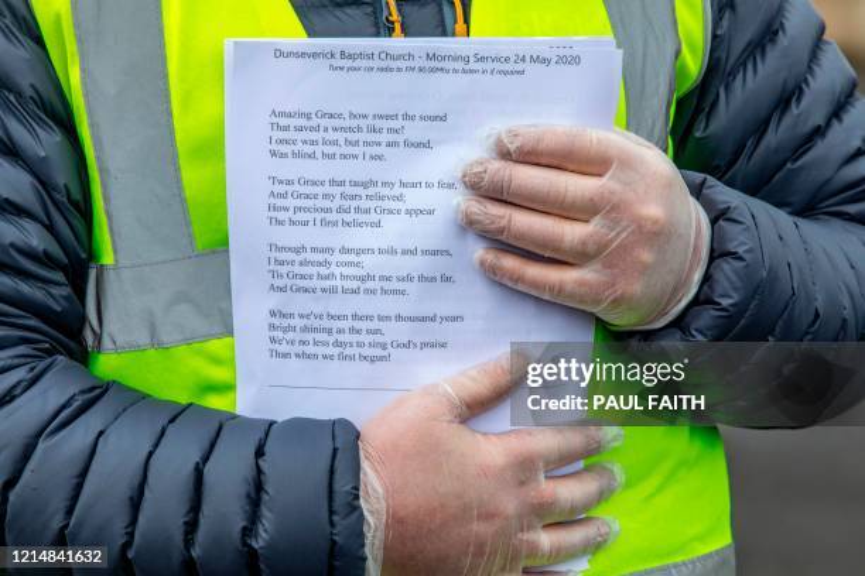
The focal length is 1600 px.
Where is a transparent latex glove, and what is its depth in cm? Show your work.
Position in the image: (590, 222)
Endpoints: (468, 165), (700, 276)
Span in the image = sqrt((700 - 468)^2 + (276 - 165)^2) = 257 px
Actual span ≈ 13.4 cm
Distance = focal length * actual span / span in the image = 1600 * 13.4 / 257 = 83.4 cm
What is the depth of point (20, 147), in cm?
81.8
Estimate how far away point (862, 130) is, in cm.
96.5
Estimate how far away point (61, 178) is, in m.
0.82
